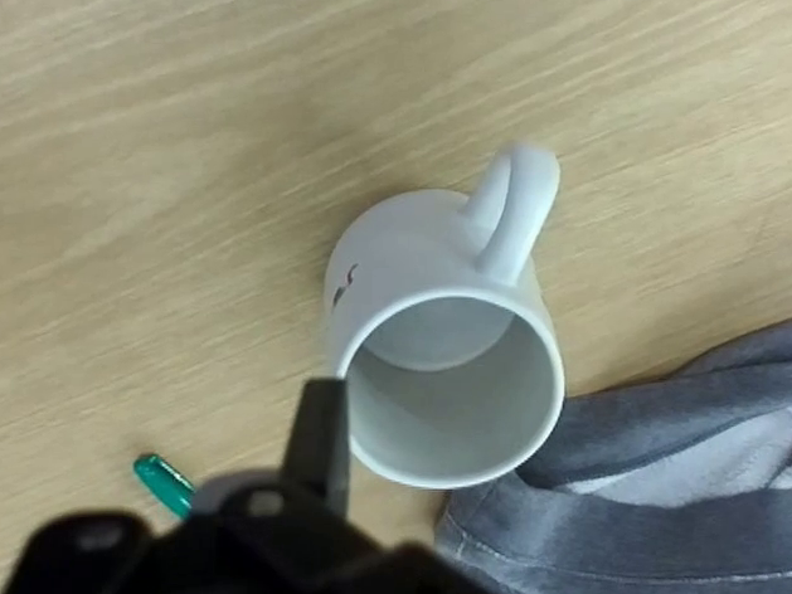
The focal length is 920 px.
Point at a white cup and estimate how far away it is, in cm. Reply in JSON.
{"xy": [440, 332], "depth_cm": 44.6}
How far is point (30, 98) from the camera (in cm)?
39.3
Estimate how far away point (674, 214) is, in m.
0.436
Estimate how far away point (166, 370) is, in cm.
45.1
